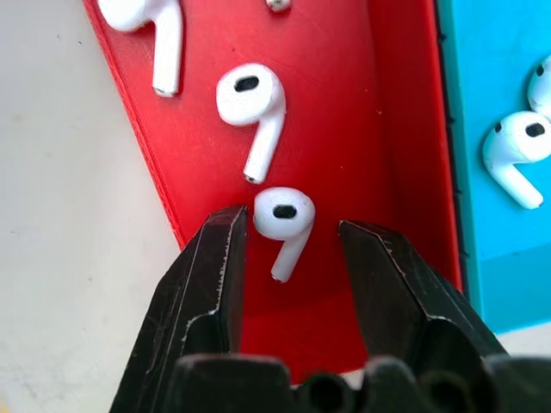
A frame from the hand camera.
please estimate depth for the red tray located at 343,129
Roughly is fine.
0.10 m
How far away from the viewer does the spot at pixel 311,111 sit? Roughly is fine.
0.10 m
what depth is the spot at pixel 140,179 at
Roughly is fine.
0.10 m
